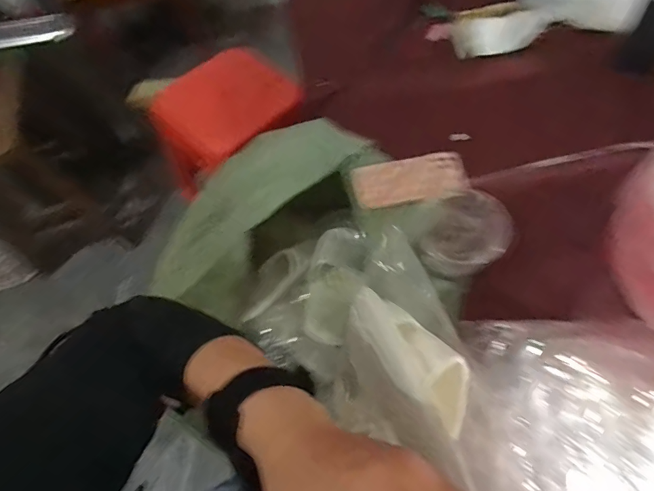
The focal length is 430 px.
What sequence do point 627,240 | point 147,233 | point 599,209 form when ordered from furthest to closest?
1. point 147,233
2. point 599,209
3. point 627,240

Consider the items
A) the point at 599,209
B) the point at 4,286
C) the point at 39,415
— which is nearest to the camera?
the point at 39,415

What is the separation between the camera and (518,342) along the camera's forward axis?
47.0cm

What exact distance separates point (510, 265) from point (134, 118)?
147.5cm

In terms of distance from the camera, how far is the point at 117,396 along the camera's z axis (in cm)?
44.2

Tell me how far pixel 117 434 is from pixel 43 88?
120.3cm

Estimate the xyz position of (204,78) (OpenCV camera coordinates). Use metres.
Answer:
(-0.322, -0.441, 1.156)

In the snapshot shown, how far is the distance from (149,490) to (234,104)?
0.99m

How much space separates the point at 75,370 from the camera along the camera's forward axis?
0.41 m

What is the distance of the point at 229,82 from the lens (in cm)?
117.0

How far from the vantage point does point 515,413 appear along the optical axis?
17.25 inches

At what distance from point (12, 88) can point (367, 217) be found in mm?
1103

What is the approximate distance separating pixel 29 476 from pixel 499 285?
59.6 cm

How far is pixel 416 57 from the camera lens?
0.78 meters

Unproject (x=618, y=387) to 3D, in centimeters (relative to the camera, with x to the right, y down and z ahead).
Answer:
(31.6, 15.3, 45.8)

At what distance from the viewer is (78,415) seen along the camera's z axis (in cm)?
42.5

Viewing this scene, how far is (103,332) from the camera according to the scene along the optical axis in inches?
15.98

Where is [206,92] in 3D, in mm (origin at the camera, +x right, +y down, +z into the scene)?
(-328, -419, 1191)

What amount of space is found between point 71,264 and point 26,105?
46.2cm

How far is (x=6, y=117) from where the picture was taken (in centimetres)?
121.7

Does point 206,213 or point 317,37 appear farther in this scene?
point 317,37

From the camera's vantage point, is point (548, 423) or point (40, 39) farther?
point (40, 39)

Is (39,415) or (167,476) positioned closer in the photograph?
(39,415)
